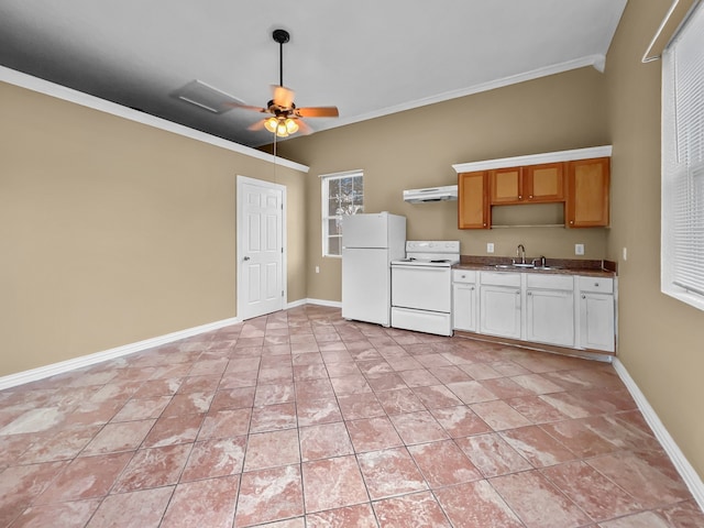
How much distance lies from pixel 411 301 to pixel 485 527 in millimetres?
2903

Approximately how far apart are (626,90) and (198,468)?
419 centimetres

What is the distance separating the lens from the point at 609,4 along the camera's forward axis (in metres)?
2.74

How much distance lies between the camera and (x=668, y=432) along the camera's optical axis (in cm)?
178

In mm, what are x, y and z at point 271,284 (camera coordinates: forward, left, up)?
(5207, 1345, -339)

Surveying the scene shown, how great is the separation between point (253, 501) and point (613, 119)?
4.34 meters

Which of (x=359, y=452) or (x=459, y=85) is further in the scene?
(x=459, y=85)

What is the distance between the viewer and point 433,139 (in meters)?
4.53

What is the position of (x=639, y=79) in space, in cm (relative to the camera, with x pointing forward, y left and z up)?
(234, -215, 138)

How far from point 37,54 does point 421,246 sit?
4.86 metres

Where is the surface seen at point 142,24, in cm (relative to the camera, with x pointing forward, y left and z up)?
(288, 193, 221)

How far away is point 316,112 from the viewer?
10.0ft

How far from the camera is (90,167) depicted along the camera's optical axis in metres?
3.09

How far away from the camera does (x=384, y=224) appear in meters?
4.30

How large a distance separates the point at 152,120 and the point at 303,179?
8.54 ft

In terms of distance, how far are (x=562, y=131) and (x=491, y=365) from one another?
9.41ft

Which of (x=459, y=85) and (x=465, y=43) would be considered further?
(x=459, y=85)

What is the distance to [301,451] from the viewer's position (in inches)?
70.4

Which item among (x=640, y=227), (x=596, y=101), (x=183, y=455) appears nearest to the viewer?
(x=183, y=455)

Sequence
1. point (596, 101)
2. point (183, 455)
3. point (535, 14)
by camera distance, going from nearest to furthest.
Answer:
point (183, 455), point (535, 14), point (596, 101)

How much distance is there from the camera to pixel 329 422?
2076 millimetres

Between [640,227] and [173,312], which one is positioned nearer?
[640,227]

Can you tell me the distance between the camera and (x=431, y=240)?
4.57m
